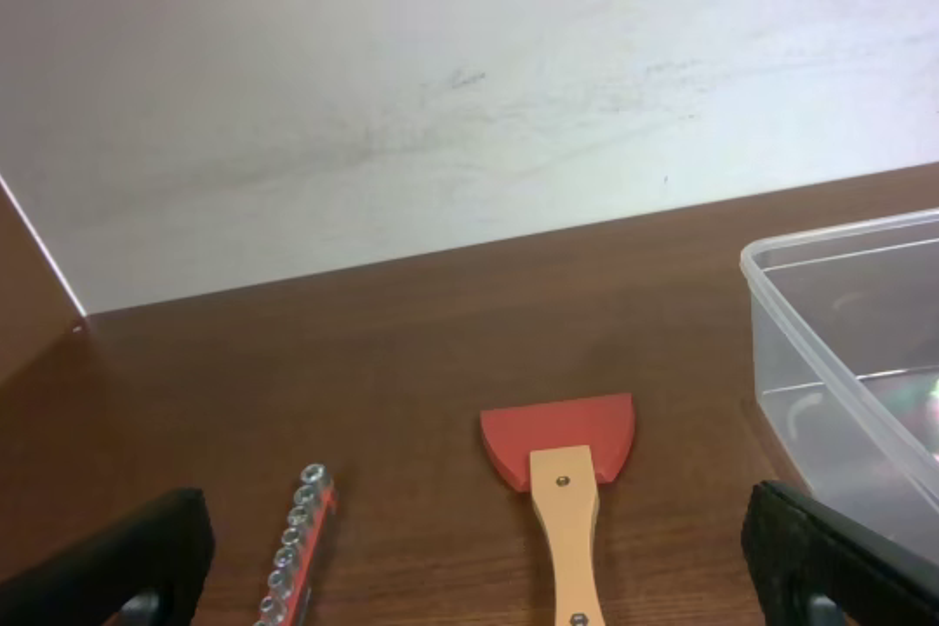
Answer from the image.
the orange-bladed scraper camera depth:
33.0 centimeters.
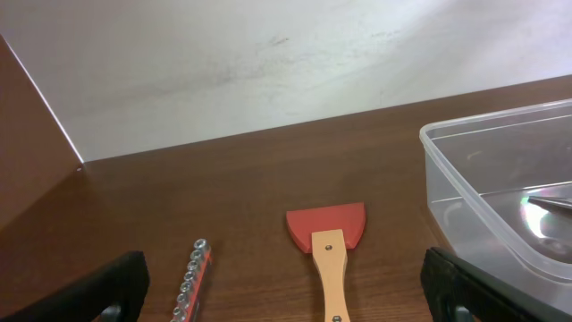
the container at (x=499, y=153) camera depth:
30.4 centimeters.
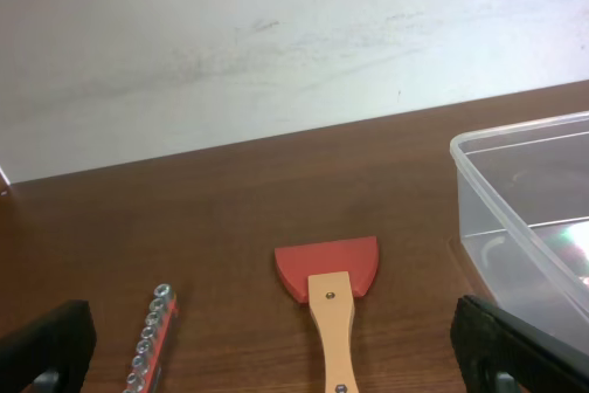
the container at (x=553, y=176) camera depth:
30.6 centimeters.
